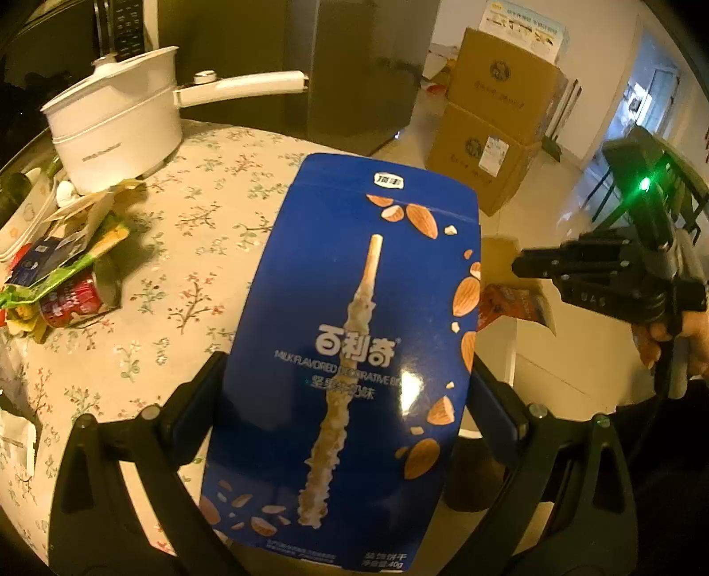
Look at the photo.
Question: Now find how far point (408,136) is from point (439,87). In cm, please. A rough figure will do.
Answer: Approximately 127 centimetres.

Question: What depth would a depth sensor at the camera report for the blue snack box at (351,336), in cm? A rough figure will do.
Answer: That's 9 centimetres.

